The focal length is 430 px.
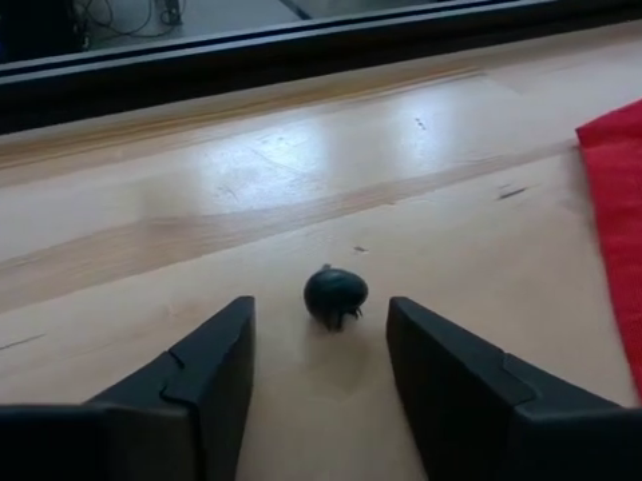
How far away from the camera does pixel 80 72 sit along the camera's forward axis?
0.541 ft

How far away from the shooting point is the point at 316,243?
13.4 cm

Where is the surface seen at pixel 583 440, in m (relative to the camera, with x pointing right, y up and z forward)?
(0.029, -0.022, 0.049)

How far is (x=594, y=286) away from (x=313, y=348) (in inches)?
3.29

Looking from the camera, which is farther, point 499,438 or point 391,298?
point 391,298

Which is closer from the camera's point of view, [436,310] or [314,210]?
[436,310]

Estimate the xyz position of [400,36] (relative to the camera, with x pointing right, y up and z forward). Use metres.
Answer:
(0.040, 0.104, 0.225)

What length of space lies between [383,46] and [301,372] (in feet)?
0.60

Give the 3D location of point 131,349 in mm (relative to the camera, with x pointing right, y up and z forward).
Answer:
(-47, -27, 104)

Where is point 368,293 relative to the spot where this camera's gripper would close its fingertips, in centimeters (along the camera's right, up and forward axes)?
(1.1, 0.5, 1.2)

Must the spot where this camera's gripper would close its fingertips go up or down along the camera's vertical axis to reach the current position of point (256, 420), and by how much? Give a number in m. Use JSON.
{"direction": "down", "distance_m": 0.020}

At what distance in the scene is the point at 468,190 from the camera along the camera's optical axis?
0.16 m

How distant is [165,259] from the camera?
0.414 feet

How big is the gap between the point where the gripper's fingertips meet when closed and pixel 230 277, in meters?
0.03

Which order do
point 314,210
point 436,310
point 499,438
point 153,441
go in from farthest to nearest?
point 314,210 > point 436,310 > point 499,438 > point 153,441

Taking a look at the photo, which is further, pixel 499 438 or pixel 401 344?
pixel 401 344

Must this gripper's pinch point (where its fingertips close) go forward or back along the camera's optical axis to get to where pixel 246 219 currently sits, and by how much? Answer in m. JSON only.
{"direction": "forward", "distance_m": 0.030}

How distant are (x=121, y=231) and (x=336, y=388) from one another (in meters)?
0.08

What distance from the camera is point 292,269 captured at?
0.13 meters

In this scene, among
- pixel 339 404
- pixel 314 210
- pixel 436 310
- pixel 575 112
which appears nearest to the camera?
pixel 339 404

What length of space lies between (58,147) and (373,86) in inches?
5.60

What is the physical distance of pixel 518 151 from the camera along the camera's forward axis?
178 millimetres

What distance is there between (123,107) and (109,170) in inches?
1.65

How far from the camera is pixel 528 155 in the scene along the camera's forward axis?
176 millimetres

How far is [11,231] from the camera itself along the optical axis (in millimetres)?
130

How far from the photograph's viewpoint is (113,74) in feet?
0.56

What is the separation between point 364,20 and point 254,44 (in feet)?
0.20
